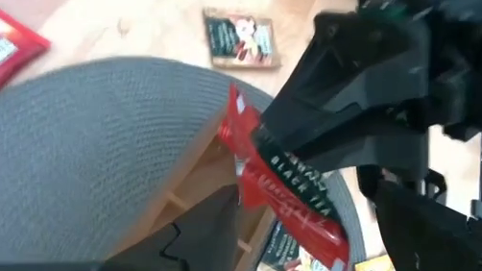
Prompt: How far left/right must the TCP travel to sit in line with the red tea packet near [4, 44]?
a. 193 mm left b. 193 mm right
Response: a

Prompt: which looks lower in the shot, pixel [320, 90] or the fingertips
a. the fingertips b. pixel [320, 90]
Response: a

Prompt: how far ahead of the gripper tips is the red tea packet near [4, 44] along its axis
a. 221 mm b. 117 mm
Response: b

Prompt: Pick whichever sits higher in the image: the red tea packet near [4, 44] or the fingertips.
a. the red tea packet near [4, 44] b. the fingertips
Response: a

